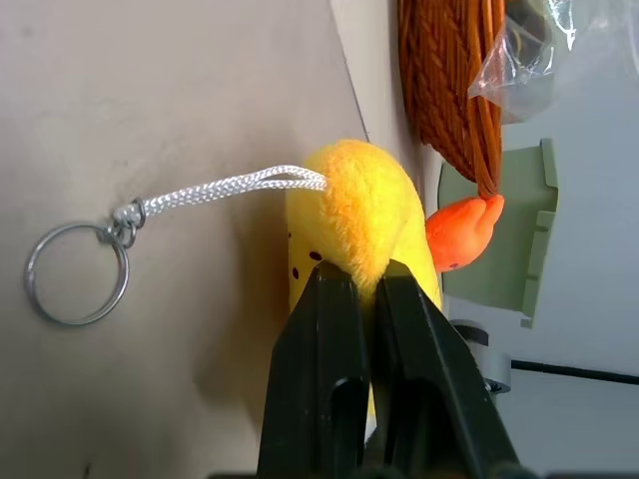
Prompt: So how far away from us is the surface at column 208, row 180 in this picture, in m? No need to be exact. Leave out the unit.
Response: 0.09

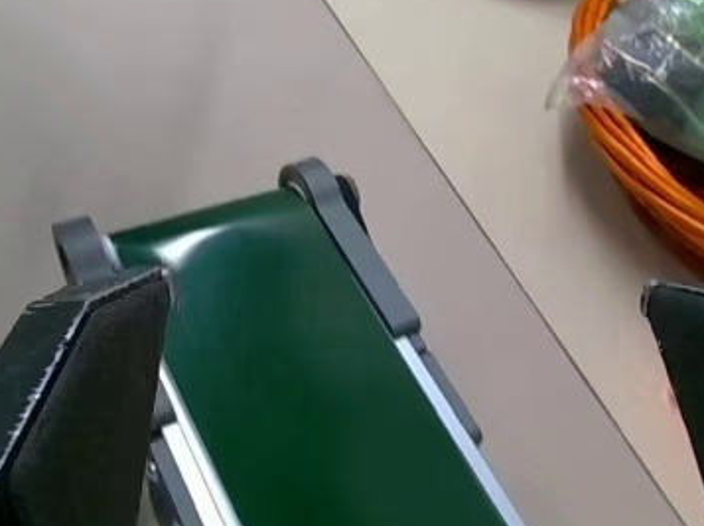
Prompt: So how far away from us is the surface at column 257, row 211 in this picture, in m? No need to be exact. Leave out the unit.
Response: 0.32

